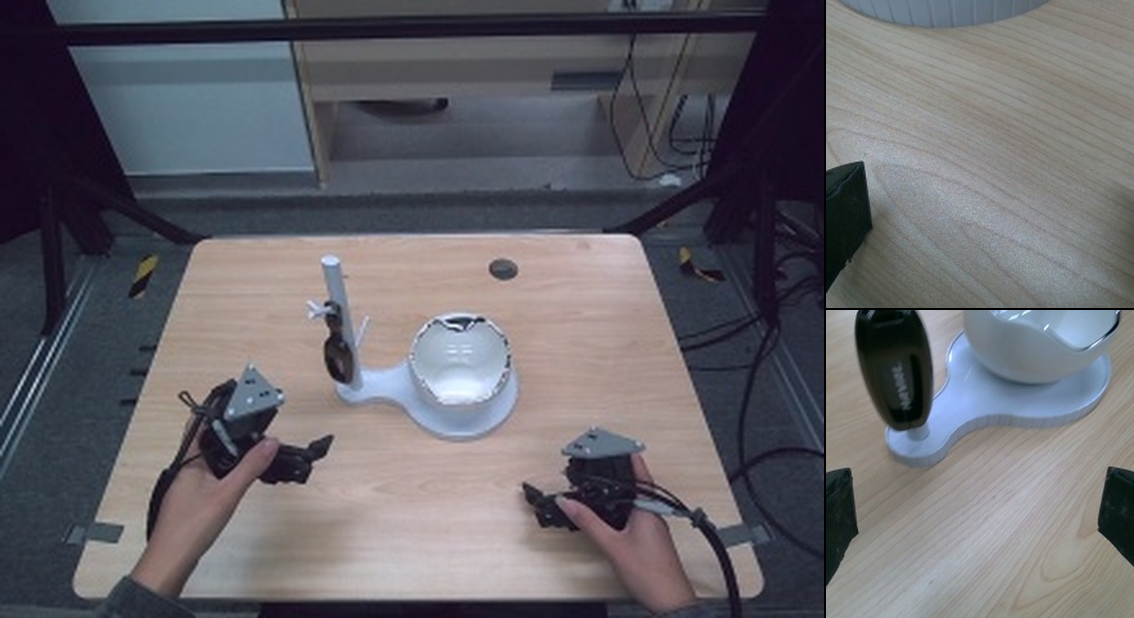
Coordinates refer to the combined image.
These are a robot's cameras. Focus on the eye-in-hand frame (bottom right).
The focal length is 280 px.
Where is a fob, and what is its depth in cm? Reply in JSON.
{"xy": [893, 370], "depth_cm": 15.8}
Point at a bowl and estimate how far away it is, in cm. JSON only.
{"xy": [1040, 342], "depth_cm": 20.6}
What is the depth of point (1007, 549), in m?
0.20
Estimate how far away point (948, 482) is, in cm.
23.4
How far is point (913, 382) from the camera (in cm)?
16.8
